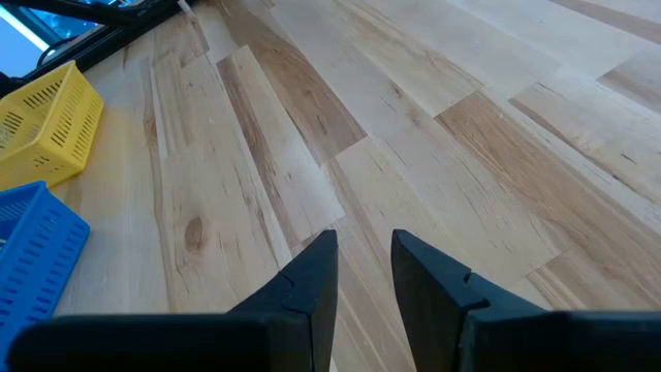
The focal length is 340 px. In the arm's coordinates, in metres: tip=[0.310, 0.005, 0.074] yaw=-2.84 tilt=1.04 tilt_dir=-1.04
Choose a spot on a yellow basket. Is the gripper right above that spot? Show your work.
Yellow basket: at (52, 110)
Going straight down, the gripper lands at: (418, 314)
Error right in the picture ≈ -0.338 m
Error up in the picture ≈ 0.223 m
Picture right, in the arm's axes = (cos(yaw), sin(yaw)) = (cos(-2.84), sin(-2.84)) = (-0.955, -0.297)
Picture up, in the arm's axes = (-sin(yaw), cos(yaw)) = (0.297, -0.955)
Move = error right × picture right + error up × picture up = -0.338 × (-0.955, -0.297) + 0.223 × (0.297, -0.955) = (0.389, -0.113) m
Target = tip + move = (0.310, 0.005) + (0.389, -0.113) = (0.699, -0.108) m
Distance to move = √(0.389² + (-0.113)²) = 0.405 m
Lined up (within 0.02 m)? 0.405 ≥ 0.02, so no
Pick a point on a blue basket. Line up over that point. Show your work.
Blue basket: at (44, 233)
Going straight down, the gripper lands at: (418, 314)
Error right in the picture ≈ -0.274 m
Error up in the picture ≈ 0.078 m
Picture right, in the arm's axes = (cos(yaw), sin(yaw)) = (cos(-2.84), sin(-2.84)) = (-0.955, -0.297)
Picture up, in the arm's axes = (-sin(yaw), cos(yaw)) = (0.297, -0.955)
Move = error right × picture right + error up × picture up = -0.274 × (-0.955, -0.297) + 0.078 × (0.297, -0.955) = (0.285, 0.007) m
Target = tip + move = (0.310, 0.005) + (0.285, 0.007) = (0.595, 0.012) m
Distance to move = √(0.285² + 0.007²) = 0.285 m
Lined up before the move (within 0.02 m)? 0.285 ≥ 0.02, so no
